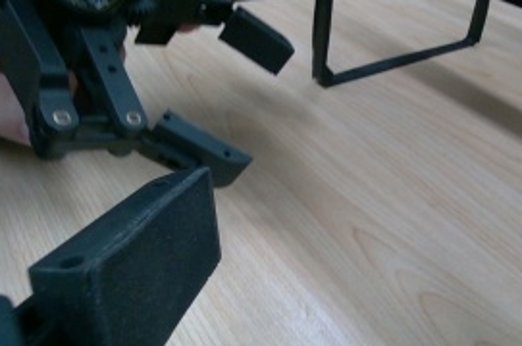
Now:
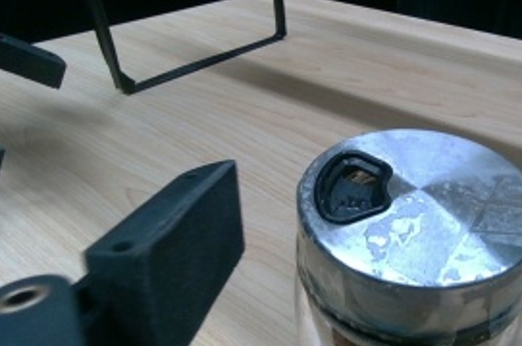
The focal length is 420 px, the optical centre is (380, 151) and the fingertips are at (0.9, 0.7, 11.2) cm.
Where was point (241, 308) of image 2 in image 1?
out of view
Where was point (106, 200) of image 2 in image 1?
[333, 240]
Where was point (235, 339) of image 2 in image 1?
out of view
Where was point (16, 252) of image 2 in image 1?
[246, 298]
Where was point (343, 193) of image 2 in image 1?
out of view
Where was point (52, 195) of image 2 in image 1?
[269, 214]
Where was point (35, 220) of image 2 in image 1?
[259, 251]
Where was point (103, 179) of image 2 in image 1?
[322, 206]
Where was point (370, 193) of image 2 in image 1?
out of view
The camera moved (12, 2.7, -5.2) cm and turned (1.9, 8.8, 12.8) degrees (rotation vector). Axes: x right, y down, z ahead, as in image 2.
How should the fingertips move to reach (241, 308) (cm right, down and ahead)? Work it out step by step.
Match in image 1: out of view, so can't triangulate
Depth: about 18.8 cm
Right of the camera = (x - centre x) * depth / focal length = (241 - 380) * 18.8 / 420 = -6.2 cm
Down from the camera = (y - centre y) * depth / focal length = (308 - 151) * 18.8 / 420 = 7.0 cm
From the fingertips = (right, down, depth) - fingertips = (-6.2, 7.0, 18.8) - (0.9, 0.7, 11.2) = (-7.1, 6.3, 7.6) cm
Would closing now pinch that exact spot? no
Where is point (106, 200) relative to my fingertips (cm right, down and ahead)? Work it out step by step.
Match in image 1: (333, 240)
Lens distortion: small
With the camera's turn undone = (333, 240) rotated by (-1.9, -8.8, -12.8) degrees = (289, 273)
Parallax in x = 289 - 106 = 183 px
Pixels from centre = 289 - 380 = -91 px
Depth = (focal length * move right - pixels from centre * move ahead) / parallax = (420 * 12 - (-91) * (-5.2)) / 183 = (5040 - 473.2) / 183 = 4566.8 / 183 = 25.0 cm
Right of the camera: about -16.5 cm
Down from the camera: about 3.0 cm
From the fingertips = (right, down, depth) - fingertips = (-16.5, 3.0, 25.0) - (0.9, 0.7, 11.2) = (-17.4, 2.3, 13.8) cm
Would closing now pinch that exact spot? no
